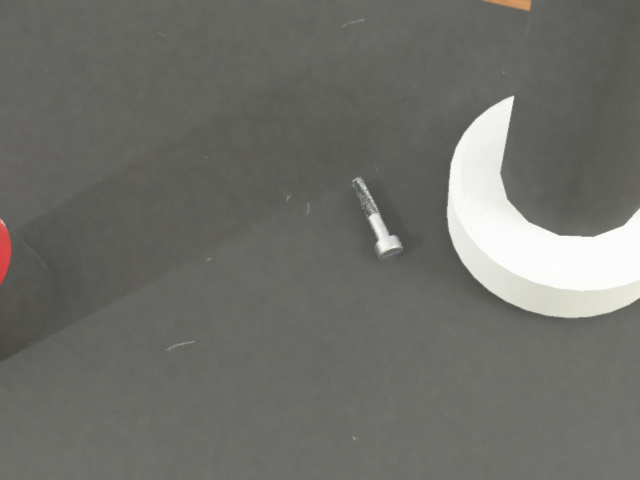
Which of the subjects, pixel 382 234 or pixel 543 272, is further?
pixel 382 234

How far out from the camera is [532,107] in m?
0.233

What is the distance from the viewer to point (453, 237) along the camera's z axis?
0.311 meters

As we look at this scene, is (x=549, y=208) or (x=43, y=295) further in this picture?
(x=43, y=295)

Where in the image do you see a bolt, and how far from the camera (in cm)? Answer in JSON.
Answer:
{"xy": [385, 241], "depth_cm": 31.1}

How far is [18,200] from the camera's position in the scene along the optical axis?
358 mm

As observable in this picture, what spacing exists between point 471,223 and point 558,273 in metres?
0.038

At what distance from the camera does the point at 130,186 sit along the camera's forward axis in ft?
1.161

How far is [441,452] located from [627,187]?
0.119 m

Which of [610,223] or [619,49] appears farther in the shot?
[610,223]

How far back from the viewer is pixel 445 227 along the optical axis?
32.4 centimetres

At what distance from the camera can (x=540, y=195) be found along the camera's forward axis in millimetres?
262

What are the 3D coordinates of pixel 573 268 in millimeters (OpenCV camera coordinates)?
(94, 11, 270)

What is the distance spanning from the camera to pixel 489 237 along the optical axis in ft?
0.918

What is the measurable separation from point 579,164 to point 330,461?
14.3cm

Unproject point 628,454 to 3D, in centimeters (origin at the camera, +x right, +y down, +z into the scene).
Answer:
(11.4, 7.9, 27.1)

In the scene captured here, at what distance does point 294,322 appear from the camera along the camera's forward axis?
311mm

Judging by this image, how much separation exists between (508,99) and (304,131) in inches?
3.91
